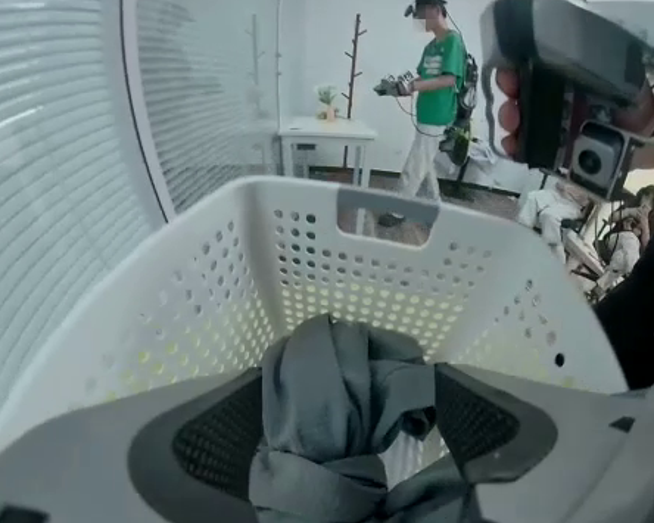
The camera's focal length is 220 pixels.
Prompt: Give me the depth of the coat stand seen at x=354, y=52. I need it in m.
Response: 1.576 meters

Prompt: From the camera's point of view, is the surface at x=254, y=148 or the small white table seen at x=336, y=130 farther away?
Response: The small white table seen at x=336, y=130

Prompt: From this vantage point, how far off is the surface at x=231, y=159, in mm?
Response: 741 millimeters

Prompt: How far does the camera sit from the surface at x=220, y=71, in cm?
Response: 53.6 centimeters

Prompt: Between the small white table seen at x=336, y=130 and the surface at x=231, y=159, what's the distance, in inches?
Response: 30.4 inches

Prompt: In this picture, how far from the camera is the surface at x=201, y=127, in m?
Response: 0.526 meters

